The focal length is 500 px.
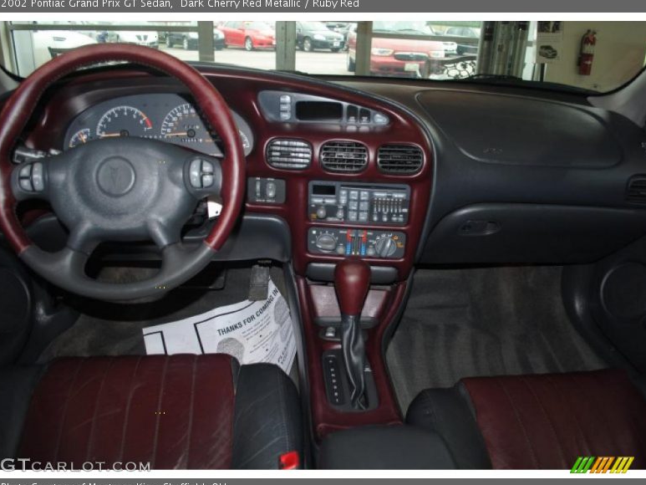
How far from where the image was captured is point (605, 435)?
1.40 meters

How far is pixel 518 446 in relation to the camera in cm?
134

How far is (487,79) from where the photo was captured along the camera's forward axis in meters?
2.15

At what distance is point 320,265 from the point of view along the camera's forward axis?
1850 millimetres

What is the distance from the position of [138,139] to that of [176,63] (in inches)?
9.1

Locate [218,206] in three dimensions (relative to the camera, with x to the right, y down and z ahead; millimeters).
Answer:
(-343, -119, 1633)

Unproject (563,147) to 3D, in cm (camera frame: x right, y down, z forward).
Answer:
(85, -33, 175)

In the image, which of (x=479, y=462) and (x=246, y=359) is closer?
(x=479, y=462)

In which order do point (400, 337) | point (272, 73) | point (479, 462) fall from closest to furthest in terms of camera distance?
point (479, 462) → point (272, 73) → point (400, 337)

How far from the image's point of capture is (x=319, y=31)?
324cm

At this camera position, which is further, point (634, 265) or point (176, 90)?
point (634, 265)

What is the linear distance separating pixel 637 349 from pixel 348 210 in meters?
1.34

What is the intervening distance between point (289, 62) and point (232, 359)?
5.53 feet

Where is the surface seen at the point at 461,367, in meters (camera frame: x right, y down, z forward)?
(0.63, 0.57, 2.25)

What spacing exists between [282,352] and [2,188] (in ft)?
4.46

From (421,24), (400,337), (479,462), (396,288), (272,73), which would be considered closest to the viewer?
(479,462)

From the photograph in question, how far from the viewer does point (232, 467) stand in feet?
3.96

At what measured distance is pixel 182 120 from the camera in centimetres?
167

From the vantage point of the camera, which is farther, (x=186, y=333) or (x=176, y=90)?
(x=186, y=333)

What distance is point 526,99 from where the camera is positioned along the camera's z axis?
1.93m

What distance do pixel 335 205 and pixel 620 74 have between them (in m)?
1.61

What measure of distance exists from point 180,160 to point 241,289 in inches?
48.5

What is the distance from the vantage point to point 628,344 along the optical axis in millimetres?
2052
